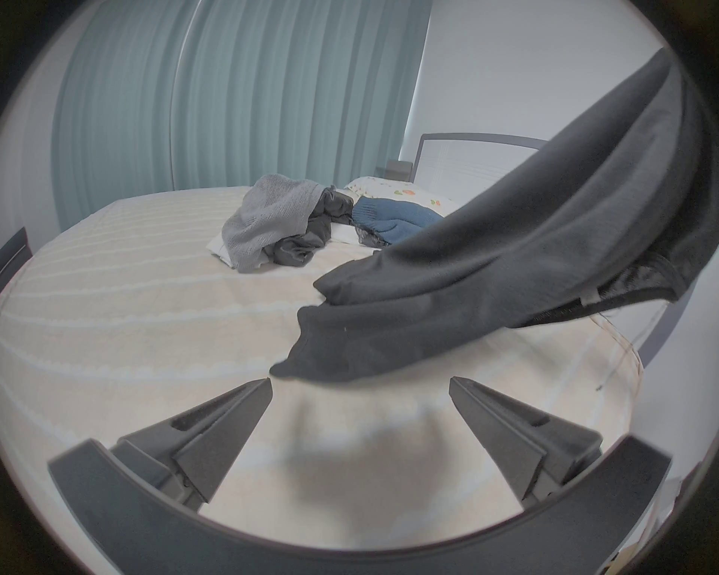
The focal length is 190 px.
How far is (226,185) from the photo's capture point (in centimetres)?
109.8

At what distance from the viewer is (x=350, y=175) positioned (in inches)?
54.89

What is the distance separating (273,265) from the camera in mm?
294

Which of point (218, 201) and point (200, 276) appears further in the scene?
point (218, 201)

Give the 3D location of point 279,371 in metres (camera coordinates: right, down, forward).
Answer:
(-0.069, 0.075, 0.155)

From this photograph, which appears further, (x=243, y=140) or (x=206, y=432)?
(x=243, y=140)

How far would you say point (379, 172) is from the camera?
1.439m

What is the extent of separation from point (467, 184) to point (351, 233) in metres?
0.737

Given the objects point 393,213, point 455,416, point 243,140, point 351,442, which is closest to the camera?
point 351,442

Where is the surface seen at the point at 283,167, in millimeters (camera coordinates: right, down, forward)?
(-523, -831, 1169)

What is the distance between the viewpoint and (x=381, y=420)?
5.35 inches

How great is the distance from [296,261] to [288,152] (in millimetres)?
1261

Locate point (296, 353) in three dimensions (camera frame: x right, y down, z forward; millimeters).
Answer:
(-58, 62, 171)

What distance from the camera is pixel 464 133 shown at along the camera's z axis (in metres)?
0.735

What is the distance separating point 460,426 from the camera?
0.441 feet

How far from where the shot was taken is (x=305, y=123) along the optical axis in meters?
1.038

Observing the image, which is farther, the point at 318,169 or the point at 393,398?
the point at 318,169

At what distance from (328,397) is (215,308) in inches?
6.56

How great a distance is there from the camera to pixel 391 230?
408mm

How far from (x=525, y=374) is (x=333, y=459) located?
242 millimetres

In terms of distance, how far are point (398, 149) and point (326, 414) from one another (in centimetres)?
175.4

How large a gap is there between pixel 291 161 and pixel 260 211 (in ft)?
3.986

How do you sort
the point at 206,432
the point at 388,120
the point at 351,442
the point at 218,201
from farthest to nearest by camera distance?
the point at 388,120
the point at 218,201
the point at 351,442
the point at 206,432
